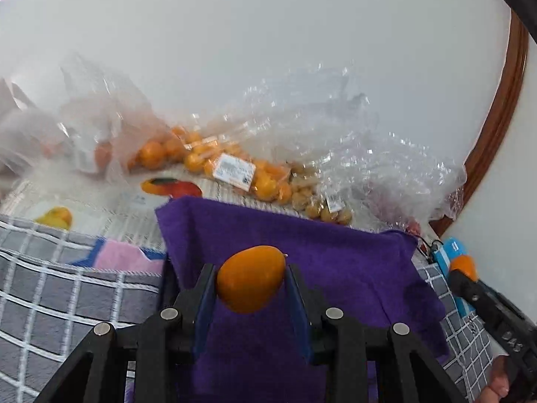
In the real world, how wide is the smooth oval orange fruit seen at <251, 276> in cm? No need to be exact.
~4 centimeters.
